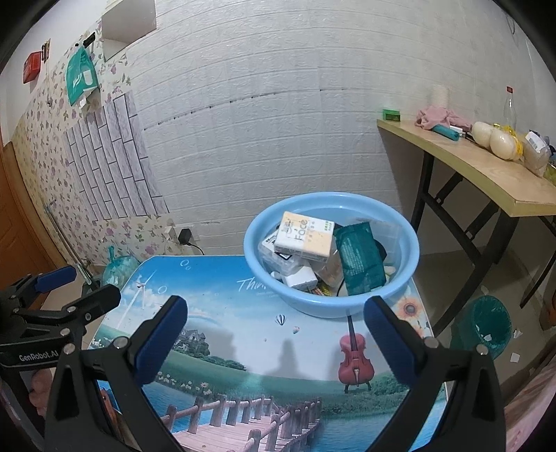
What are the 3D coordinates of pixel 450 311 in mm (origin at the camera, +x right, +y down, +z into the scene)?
(522, 230, 444)

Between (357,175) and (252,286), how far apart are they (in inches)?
23.68

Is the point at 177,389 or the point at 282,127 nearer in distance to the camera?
the point at 177,389

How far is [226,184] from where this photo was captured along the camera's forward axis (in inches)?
31.63

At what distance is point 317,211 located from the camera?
400mm

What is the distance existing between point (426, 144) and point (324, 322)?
42.0 centimetres

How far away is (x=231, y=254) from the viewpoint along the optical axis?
1.017 metres

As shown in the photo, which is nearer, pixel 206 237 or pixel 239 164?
pixel 239 164

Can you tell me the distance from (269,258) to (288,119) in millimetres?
564

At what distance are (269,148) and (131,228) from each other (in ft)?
2.832

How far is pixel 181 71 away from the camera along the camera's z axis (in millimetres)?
530

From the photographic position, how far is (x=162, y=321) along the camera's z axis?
80 mm

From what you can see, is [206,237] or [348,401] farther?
[206,237]

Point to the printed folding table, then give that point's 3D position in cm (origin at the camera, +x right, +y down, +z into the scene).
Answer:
[222, 334], at (-7.8, 14.8, 28.4)

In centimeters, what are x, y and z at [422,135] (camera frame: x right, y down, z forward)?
(34.9, -23.5, 38.1)

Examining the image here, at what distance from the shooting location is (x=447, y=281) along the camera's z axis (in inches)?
33.17

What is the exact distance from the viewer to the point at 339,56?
0.483m

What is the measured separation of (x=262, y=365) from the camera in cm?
23.8
